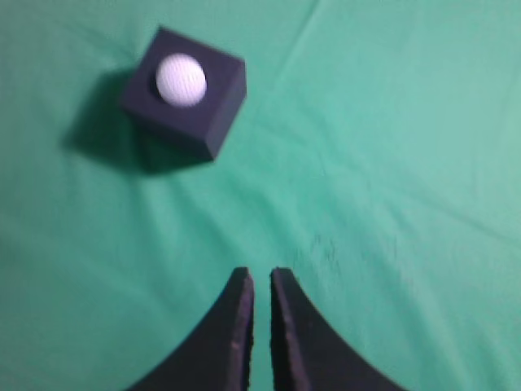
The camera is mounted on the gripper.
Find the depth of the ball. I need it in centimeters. 32.2
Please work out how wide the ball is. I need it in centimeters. 3.9
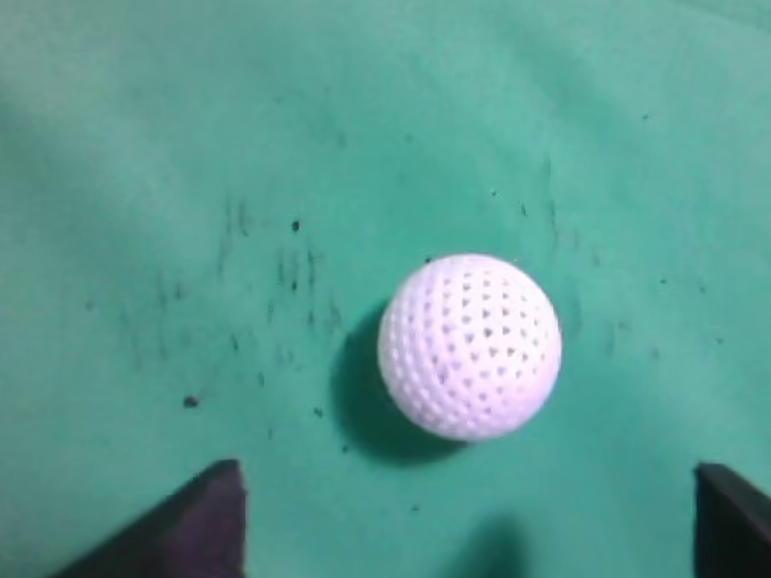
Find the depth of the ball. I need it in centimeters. 14.3
